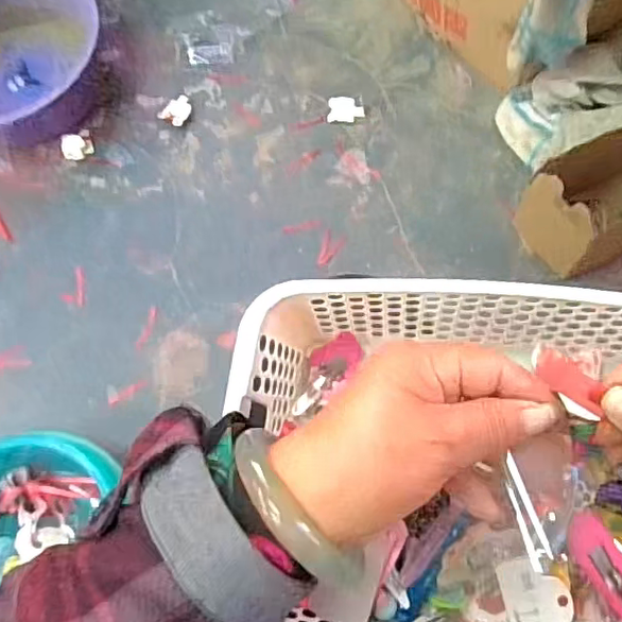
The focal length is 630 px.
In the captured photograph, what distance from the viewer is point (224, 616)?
0.231m

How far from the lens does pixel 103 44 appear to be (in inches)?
40.79

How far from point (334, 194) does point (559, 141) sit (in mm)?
326

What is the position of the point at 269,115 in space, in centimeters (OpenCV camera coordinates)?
(-5.3, -29.3, 97.9)

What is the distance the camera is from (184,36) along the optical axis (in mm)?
1037

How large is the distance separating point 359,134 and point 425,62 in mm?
162

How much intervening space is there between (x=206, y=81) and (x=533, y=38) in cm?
49.1

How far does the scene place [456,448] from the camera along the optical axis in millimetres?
236

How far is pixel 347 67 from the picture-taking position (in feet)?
3.257

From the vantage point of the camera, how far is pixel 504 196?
2.948ft

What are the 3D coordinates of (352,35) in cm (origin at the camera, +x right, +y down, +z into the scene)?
(7.6, -43.1, 101.1)

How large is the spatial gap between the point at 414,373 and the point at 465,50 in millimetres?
820

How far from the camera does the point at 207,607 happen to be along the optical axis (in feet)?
0.756

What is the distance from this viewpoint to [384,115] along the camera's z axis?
3.148 ft

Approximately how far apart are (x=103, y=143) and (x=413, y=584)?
2.723ft

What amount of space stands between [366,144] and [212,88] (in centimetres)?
25.6

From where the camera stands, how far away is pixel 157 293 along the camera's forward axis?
89.1cm

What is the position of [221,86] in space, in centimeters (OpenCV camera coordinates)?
(-12.7, -34.2, 100.5)
